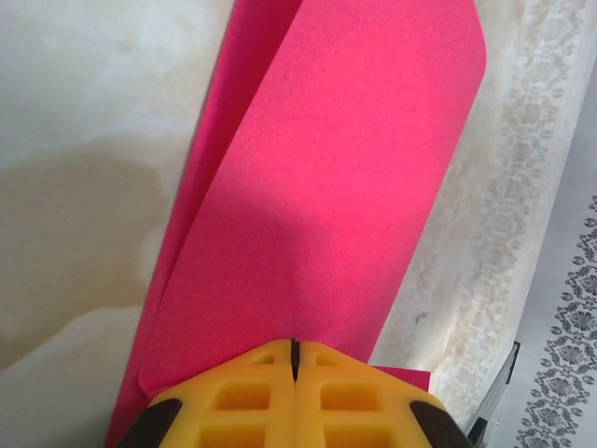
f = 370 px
The spot at [516, 396] is how far from the camera? Round it. Reply in plain English.
Its depth is about 62 centimeters.
Given the spot at [563, 330] and the spot at [275, 27], return the one closer to the camera. Reply in plain English.
The spot at [275, 27] is closest.
Estimate how far the spot at [516, 396] lies from the spot at [277, 44] in the physical scene. Round it. Reply in plain English.
Estimated: 74 centimeters.
Need depth of the spot at [170, 302] from the camera. Round it. Reply in plain English.
The camera is 6 centimeters from the spot at [170, 302].
What's farther from the viewpoint: the spot at [560, 274] or the spot at [266, 385]? Reply in plain English.
The spot at [560, 274] is the farther one.
How far back from the lens is the spot at [277, 44]? Round it. Reply in plain English.
The camera is 7 centimeters from the spot at [277, 44].
need distance the spot at [275, 27] to the spot at [563, 330]
Round it. Reply in plain English.
They're about 68 centimeters apart.
Distance, the spot at [170, 302] to the spot at [560, 274]? Round it. Reply in plain English.
Roughly 65 centimeters in a straight line.
